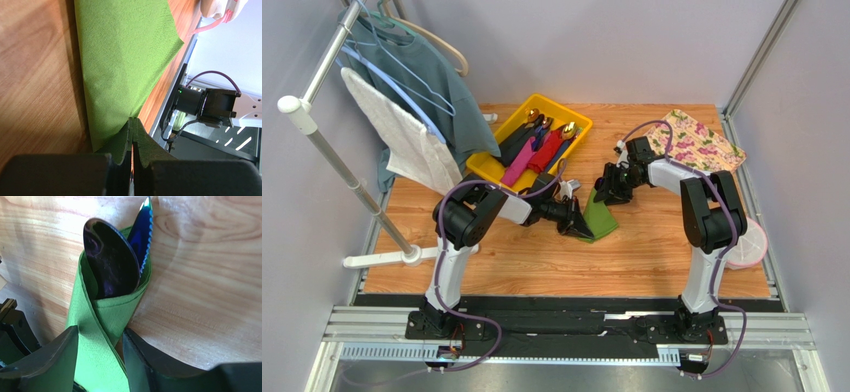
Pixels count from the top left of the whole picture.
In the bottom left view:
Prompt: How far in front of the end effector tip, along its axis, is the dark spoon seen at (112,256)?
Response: 0.005 meters

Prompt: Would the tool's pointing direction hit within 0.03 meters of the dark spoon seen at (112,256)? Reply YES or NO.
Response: NO

